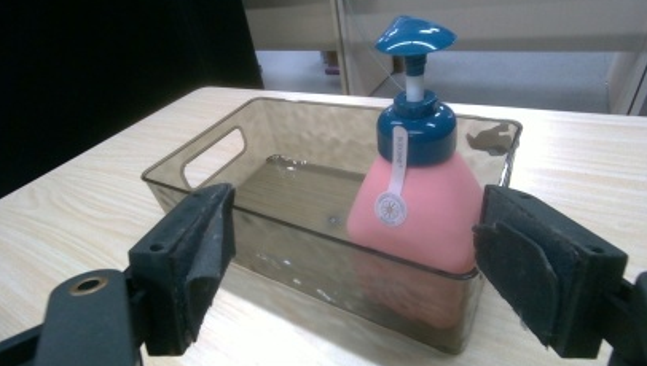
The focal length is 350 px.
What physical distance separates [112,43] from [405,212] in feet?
4.05

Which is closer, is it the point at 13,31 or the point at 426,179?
the point at 426,179

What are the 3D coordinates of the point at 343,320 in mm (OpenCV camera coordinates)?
(13, 93, 234)

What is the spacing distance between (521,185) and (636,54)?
1.37 metres

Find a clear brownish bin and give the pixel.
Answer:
[305, 252]

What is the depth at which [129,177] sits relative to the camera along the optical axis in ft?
1.44

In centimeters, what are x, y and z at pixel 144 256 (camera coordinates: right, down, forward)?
(-3.4, 1.4, 6.5)

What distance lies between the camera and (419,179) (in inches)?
6.46

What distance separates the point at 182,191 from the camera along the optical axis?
0.25m

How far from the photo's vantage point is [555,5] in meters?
1.21

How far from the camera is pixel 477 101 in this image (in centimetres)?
175.0

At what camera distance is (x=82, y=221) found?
379 millimetres

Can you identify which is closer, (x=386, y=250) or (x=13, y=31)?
(x=386, y=250)

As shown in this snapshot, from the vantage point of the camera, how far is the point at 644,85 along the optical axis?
1217mm

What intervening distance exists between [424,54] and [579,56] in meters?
2.38

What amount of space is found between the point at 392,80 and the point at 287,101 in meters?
1.76

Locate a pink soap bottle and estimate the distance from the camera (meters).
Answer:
[419,207], 0.166 meters

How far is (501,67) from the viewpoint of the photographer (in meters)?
1.99

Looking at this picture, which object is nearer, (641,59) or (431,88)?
(641,59)
